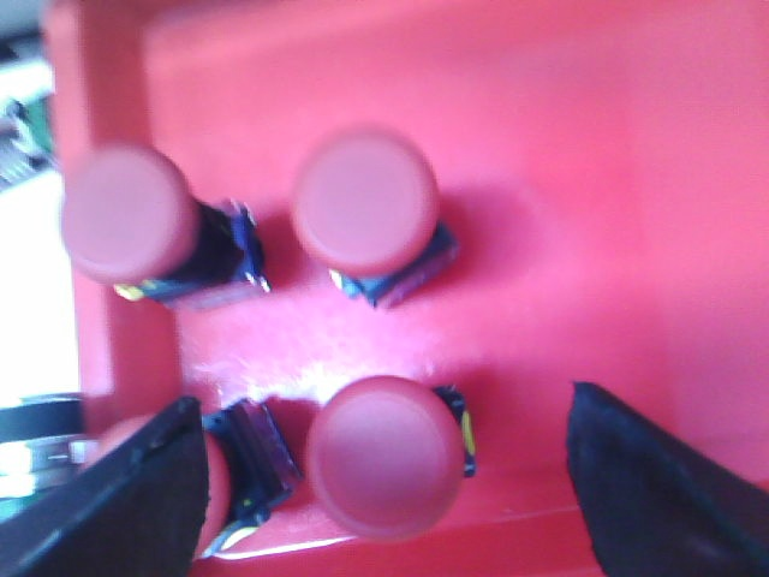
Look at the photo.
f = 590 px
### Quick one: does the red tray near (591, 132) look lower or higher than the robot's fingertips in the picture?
higher

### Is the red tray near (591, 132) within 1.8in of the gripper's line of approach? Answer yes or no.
no

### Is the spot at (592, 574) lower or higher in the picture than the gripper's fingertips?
lower

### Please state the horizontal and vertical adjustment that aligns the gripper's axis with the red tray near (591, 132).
7.5cm right, 4.2cm up

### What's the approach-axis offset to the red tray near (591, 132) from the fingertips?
about 13.0cm

